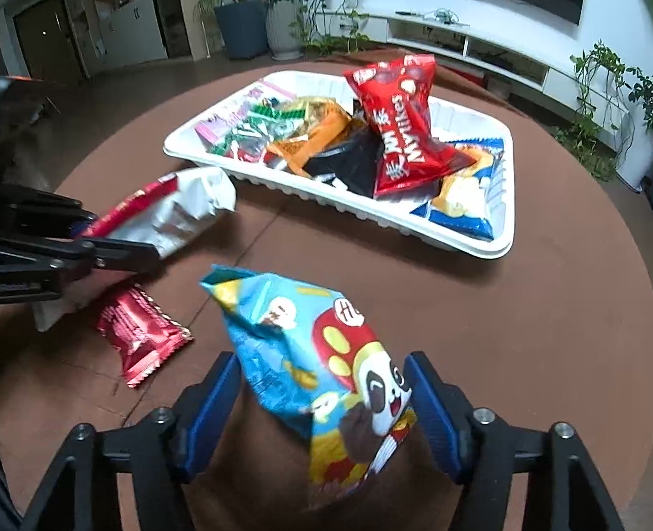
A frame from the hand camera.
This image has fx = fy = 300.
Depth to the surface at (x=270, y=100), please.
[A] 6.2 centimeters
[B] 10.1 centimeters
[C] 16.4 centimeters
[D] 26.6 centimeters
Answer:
D
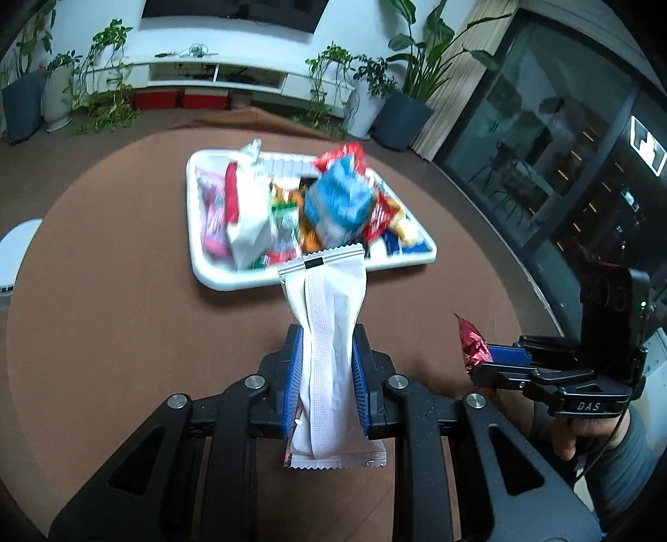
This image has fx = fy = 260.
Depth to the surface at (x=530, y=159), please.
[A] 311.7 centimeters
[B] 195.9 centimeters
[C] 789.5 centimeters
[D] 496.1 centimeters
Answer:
B
